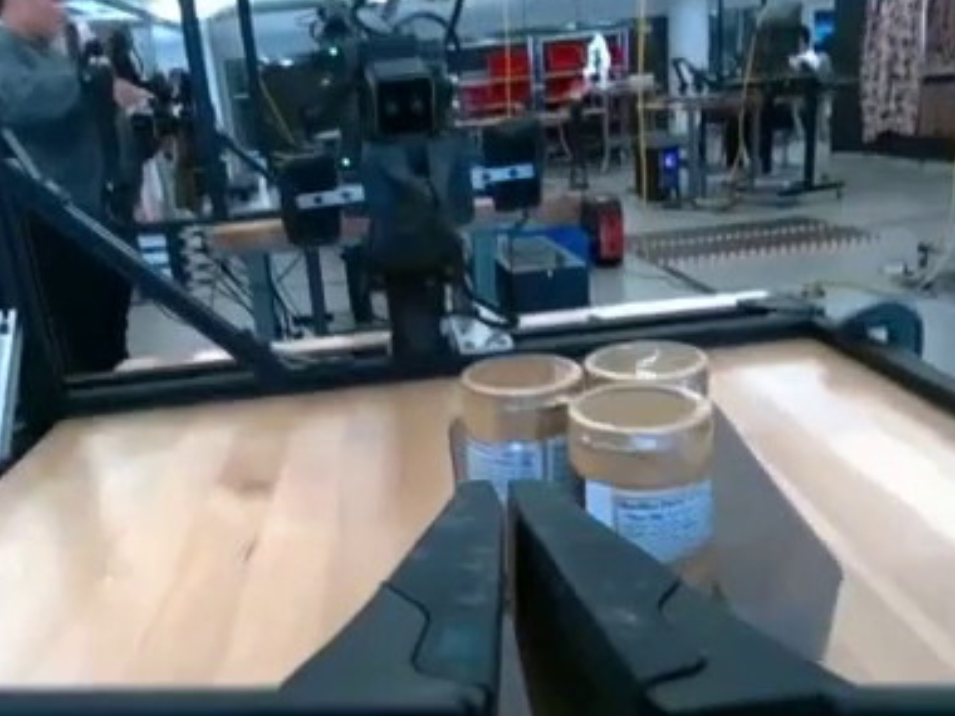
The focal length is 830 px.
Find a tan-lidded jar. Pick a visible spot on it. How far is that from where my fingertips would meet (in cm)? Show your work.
Where the fingertips would meet: pixel (491, 530), depth ≈ 10.9 cm
Tan-lidded jar: pixel (642, 430), depth ≈ 32.4 cm
Forward = object depth − fingertip depth = 32.4 − 10.9 = 21.5 cm
Right of the fingertips ≈ 8.0 cm
Down from the fingertips ≈ -0.2 cm
Total distance = √(forward² + right² + down²) = √(21.5² + 8.0² + (-0.2)²) = 22.9 cm
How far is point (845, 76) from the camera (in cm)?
414.2
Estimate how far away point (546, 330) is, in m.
0.82
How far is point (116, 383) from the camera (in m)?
0.78
